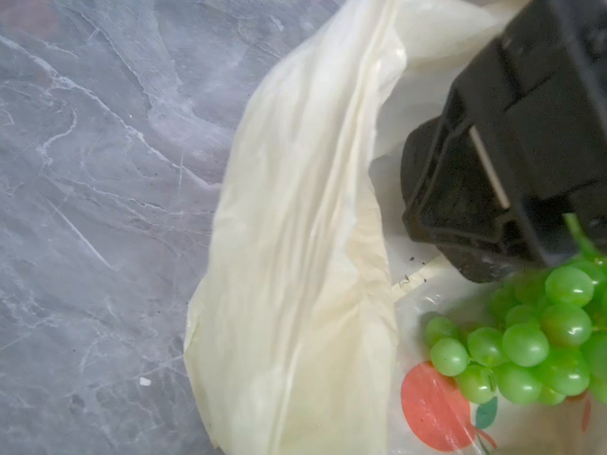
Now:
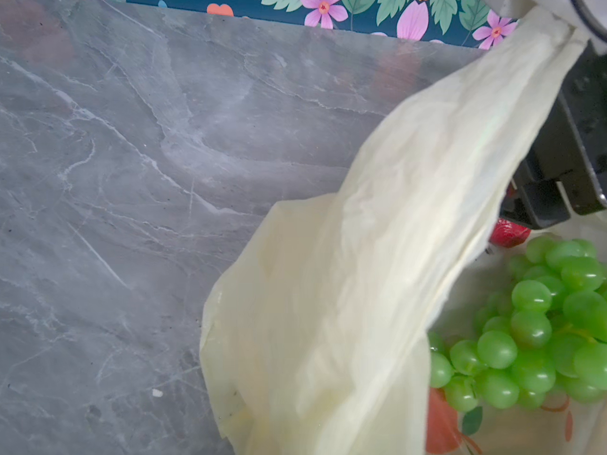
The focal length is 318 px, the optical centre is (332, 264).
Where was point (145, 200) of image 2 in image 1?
[130, 175]
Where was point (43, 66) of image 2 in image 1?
[19, 31]
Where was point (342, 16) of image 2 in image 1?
out of view
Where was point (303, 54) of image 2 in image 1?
[301, 17]
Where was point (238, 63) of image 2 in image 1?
[231, 26]
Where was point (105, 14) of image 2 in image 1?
out of view
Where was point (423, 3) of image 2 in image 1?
out of view
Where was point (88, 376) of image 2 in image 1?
[71, 364]
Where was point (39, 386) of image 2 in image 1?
[18, 375]
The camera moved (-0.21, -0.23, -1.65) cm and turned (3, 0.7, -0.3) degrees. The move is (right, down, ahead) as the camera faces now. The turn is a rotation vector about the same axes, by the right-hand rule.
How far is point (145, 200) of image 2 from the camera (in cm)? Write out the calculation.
Same point in image 1: (130, 175)
Lens distortion: small
With the camera's turn undone = (130, 175) rotated by (-3, -0.7, 0.3) degrees = (128, 191)
Disparity in x = 128 - 145 = -17 px
Pixels from centre = 128 - 332 = -204 px
Depth = (focal length * move right - pixels from centre * move ahead) / disparity = (318 * (-0.21) - (-204) * (-1.65)) / (-17) = (-66.78 - 336.6) / (-17) = -403.38 / (-17) = 23.7 cm
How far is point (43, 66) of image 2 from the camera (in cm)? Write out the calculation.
Same point in image 1: (19, 31)
Lens distortion: small, but non-square pixels can throw off triangulation
Estimated depth: about 29.0 cm
